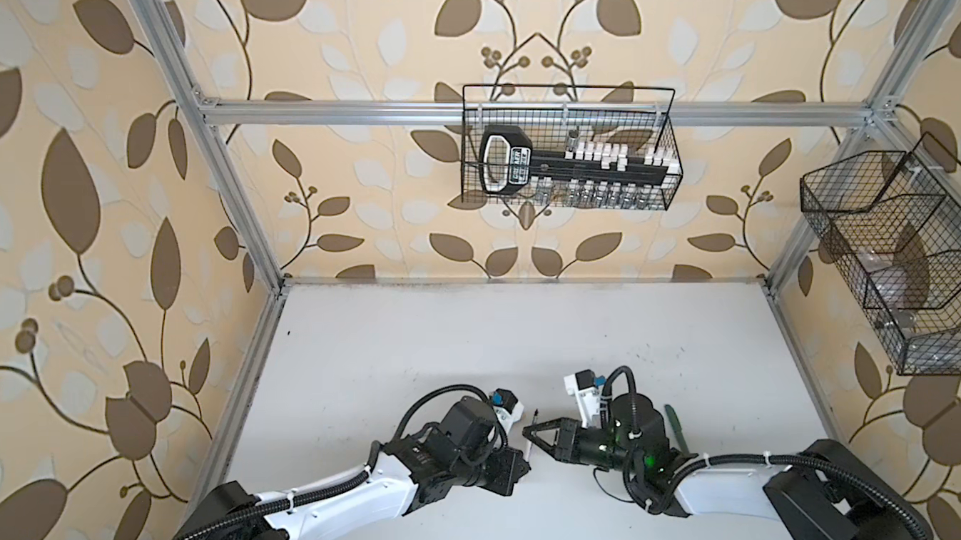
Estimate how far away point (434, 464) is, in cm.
64.1
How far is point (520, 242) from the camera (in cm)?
117.5
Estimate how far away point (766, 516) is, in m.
0.536
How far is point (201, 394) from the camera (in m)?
0.975
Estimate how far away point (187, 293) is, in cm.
91.4
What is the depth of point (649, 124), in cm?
92.9
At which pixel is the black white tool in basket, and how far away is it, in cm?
(508, 160), 84.7 cm
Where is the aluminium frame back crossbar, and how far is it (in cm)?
(205, 110), 92.3 cm
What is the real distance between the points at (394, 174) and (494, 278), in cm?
35.4
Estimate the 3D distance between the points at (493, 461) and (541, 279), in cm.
60.9
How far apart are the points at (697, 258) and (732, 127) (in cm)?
31.6
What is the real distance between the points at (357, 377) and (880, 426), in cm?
98.0
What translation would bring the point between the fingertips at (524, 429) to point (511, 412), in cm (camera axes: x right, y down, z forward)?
-2.4, -3.9, -8.0
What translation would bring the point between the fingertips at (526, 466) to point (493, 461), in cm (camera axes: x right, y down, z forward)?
-5.4, -3.1, -10.0
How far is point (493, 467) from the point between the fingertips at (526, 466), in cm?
11.9
